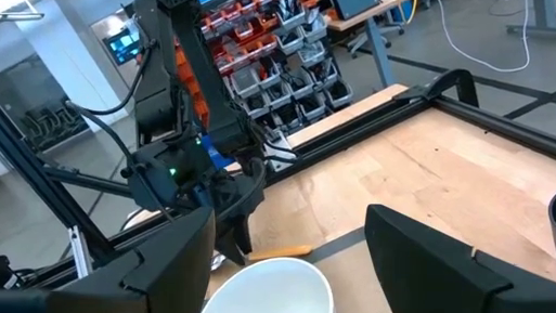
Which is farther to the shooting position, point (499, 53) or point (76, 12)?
point (76, 12)

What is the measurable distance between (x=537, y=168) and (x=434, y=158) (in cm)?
13.2

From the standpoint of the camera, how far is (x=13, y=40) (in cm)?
454.0

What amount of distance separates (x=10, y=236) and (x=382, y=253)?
455.1 centimetres

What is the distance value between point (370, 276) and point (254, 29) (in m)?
2.019

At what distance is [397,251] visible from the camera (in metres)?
0.088

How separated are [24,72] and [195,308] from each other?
5.907m

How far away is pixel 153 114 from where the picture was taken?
446mm

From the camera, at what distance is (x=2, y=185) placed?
500.2cm

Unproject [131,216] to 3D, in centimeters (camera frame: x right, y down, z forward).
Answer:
(-35.7, 14.5, 83.0)

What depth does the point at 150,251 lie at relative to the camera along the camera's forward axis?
71 millimetres

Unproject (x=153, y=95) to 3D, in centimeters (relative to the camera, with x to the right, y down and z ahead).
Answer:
(-16.6, -8.0, 45.5)

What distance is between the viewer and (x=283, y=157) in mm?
718

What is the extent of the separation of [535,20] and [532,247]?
3.034 meters

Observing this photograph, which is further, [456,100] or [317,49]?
[317,49]

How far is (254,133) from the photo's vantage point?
663 millimetres

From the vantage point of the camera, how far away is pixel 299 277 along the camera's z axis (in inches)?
15.24

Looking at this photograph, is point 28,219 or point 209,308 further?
point 28,219

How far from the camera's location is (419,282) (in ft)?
0.259

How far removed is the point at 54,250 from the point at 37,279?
256.0cm

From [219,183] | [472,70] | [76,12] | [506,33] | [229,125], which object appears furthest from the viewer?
[76,12]

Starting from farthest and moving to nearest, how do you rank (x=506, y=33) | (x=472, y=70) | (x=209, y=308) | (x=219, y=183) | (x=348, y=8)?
(x=506, y=33) → (x=472, y=70) → (x=348, y=8) → (x=219, y=183) → (x=209, y=308)

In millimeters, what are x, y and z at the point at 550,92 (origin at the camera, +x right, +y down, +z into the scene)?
(1514, -357, 2056)
